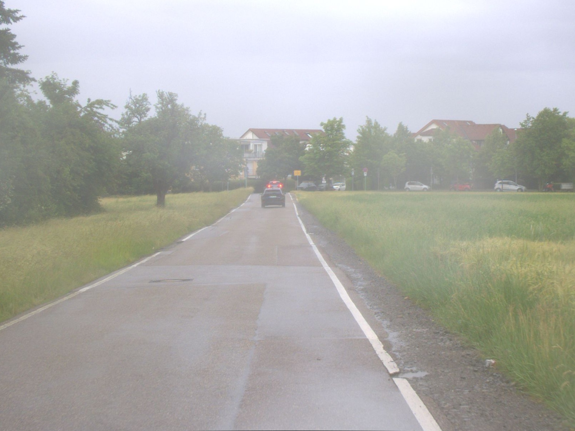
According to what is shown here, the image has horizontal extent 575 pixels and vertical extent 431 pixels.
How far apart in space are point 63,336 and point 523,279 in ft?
16.7

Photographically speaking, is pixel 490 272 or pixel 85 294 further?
pixel 85 294

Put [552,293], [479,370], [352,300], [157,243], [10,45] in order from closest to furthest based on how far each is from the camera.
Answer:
[479,370] < [552,293] < [352,300] < [157,243] < [10,45]

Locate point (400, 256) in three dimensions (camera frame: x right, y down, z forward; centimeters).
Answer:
(212, 76, 2314)

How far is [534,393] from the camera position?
359 inches

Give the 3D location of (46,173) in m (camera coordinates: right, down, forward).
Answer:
(-11.60, -2.01, 59.35)

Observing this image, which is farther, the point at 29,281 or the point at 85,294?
the point at 85,294

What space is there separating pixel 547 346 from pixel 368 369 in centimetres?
171

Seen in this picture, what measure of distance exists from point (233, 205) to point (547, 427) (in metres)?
65.1

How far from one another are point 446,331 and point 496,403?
4.42m

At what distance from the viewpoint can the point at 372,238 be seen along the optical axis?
3230 centimetres

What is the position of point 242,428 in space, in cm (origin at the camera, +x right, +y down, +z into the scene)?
(-29, 137, 797)

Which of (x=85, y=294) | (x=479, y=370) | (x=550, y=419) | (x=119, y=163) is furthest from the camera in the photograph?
(x=119, y=163)

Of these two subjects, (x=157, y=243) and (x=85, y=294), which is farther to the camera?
(x=157, y=243)

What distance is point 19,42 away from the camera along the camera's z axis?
5713 centimetres

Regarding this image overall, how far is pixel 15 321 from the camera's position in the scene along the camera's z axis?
15733 mm

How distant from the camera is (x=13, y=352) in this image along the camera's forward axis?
1222 cm

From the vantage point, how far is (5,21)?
57.1 meters

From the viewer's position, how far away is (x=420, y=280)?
706 inches

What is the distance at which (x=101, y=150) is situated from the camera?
6894 cm

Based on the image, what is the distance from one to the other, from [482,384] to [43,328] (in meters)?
6.65

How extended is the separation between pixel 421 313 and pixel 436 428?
7109 millimetres

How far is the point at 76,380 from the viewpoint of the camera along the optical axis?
10090mm
